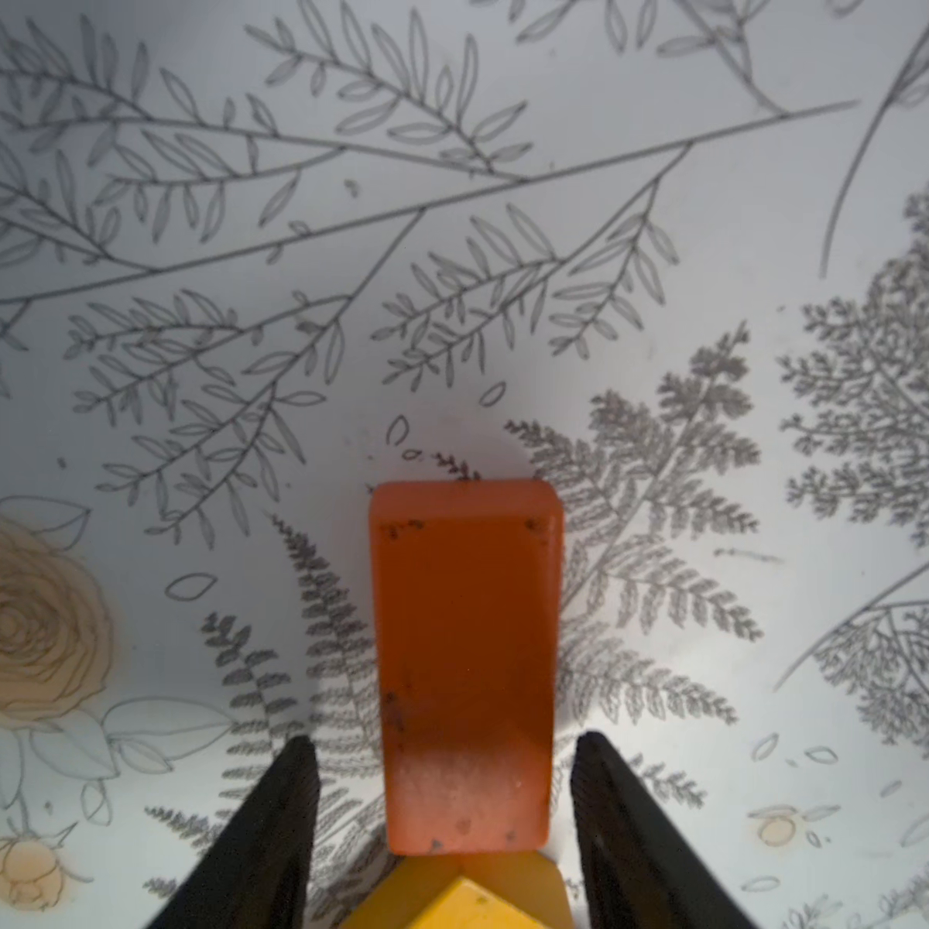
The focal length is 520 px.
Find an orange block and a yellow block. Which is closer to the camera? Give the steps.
Orange block: pixel (464, 539), depth ≈ 7.6 cm
Yellow block: pixel (521, 875), depth ≈ 10.3 cm
Comparison: 7.6 < 10.3
Closer: orange block
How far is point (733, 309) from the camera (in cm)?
8.3
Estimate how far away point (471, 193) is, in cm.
7.8
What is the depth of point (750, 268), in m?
0.08
